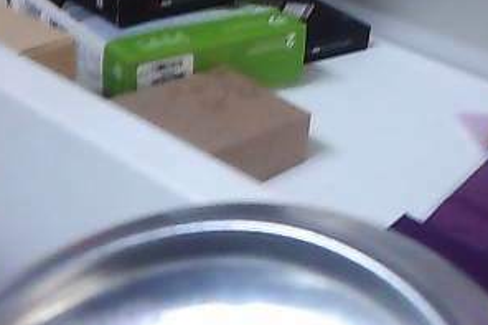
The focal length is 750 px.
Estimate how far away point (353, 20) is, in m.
0.63
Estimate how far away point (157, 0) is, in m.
0.49
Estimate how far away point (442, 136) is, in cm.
51.5
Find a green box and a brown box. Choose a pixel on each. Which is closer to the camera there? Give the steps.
Green box: at (258, 40), depth ≈ 50.5 cm
Brown box: at (216, 109), depth ≈ 43.3 cm
Compare the depths: 43.3 < 50.5
Closer: brown box
